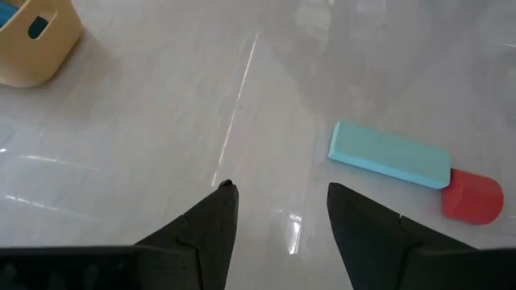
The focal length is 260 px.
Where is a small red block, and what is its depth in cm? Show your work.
Location: (473, 193)
Opposite edges: (466, 222), (478, 175)
Size in the image = sqrt((478 - 466)^2 + (222 - 175)^2) = 49 px
Actual size ≈ 3.6 cm
Depth = focal length * actual size / size in the image = 260 * 3.6 / 49 = 19.1 cm
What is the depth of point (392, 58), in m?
0.254
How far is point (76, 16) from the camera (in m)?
0.234
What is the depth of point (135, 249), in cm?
3.5
